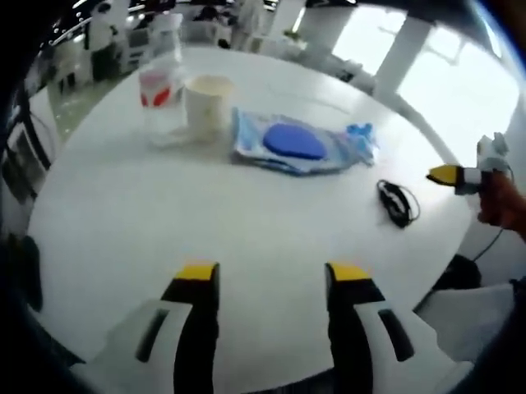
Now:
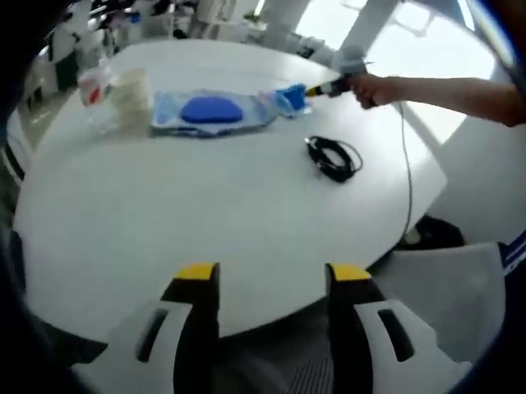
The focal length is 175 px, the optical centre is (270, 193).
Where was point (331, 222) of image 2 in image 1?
[397, 268]
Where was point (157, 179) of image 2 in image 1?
[250, 219]
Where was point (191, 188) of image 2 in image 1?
[290, 234]
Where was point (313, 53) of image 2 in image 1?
[352, 78]
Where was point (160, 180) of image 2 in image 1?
[255, 221]
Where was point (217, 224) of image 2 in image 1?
[318, 273]
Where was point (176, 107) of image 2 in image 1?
[257, 132]
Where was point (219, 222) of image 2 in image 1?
[320, 271]
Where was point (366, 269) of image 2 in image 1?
[414, 307]
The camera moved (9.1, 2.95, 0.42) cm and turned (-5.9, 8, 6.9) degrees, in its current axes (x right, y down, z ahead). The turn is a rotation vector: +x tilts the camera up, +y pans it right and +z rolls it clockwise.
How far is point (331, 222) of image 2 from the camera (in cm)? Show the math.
In image 1: (397, 268)
Lens distortion: too large to triangulate
Depth ≈ 22.9 cm
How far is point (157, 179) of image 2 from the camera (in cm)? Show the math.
In image 1: (250, 219)
Lens distortion: too large to triangulate
Depth ≈ 17.7 cm
